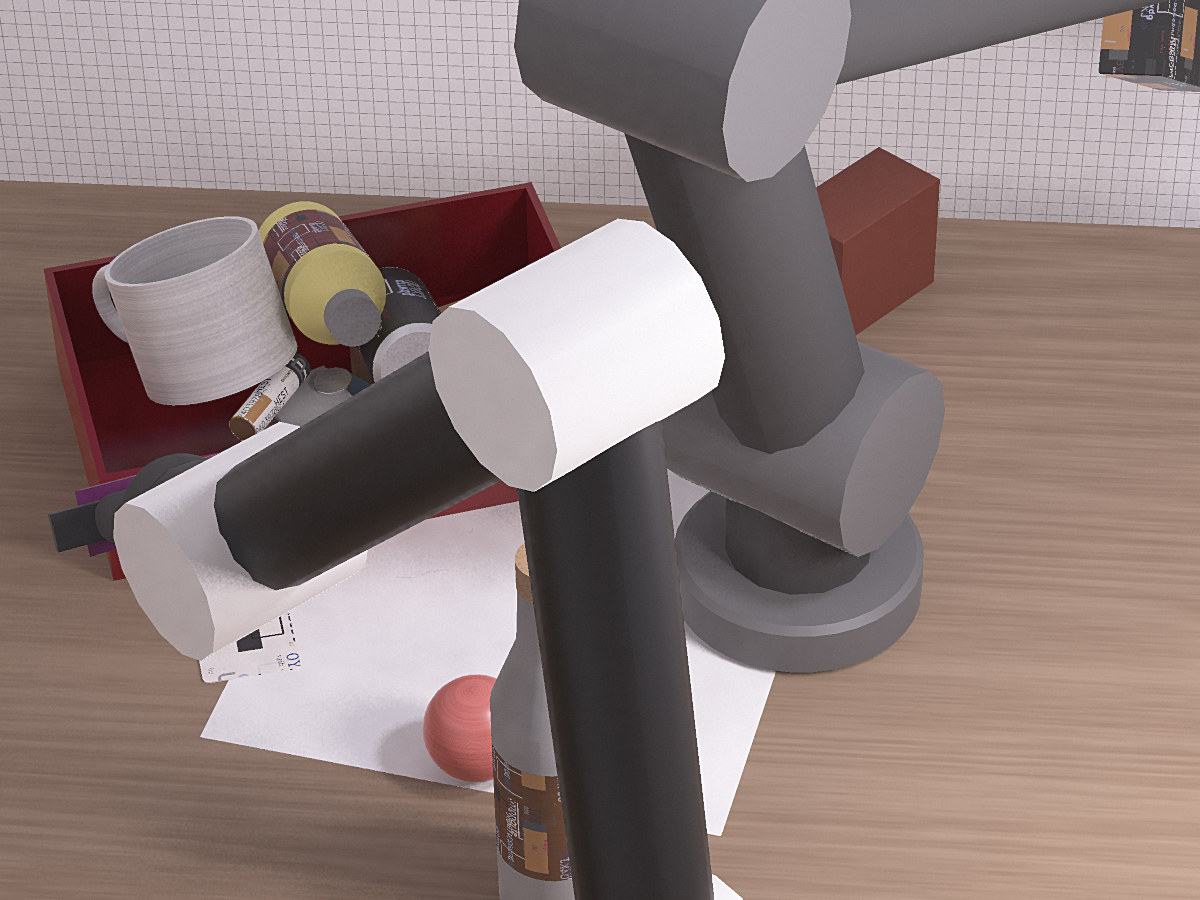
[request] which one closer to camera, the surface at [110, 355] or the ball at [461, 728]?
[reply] The ball at [461, 728].
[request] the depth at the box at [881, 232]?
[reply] 2.08 meters.
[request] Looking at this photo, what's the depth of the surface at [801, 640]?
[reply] 1.87 meters.
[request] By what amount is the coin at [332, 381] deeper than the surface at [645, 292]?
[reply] 0.69 meters.
